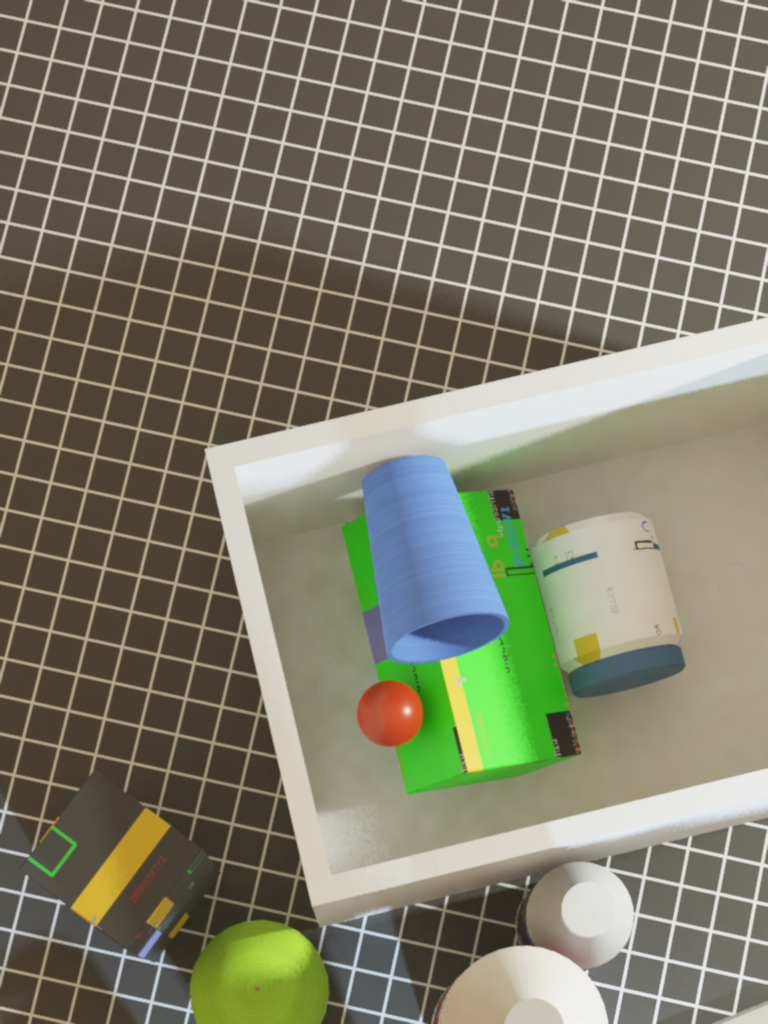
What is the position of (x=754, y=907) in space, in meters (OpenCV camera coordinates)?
(0.231, 0.247, 1.568)

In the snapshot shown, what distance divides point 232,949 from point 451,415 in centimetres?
35.0

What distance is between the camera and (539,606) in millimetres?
1555

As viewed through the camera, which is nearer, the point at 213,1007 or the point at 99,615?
the point at 213,1007

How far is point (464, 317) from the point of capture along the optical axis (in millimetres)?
1649

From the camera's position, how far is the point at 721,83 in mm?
1685

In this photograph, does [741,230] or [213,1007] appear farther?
[741,230]

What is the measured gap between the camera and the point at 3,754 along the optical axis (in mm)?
1585

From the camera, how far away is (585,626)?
1.529m

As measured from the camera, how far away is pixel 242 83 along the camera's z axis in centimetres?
168.2

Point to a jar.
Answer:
(609, 604)

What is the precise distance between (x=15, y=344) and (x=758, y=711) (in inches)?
21.10

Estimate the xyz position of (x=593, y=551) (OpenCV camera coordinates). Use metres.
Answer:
(0.128, 0.024, 1.533)

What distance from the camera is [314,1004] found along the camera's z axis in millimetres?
1493

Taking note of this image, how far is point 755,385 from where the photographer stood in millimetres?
1517

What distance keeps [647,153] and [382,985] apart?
1.881 feet

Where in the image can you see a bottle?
(577, 914)

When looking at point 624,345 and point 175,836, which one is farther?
point 624,345

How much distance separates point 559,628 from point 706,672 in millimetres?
114
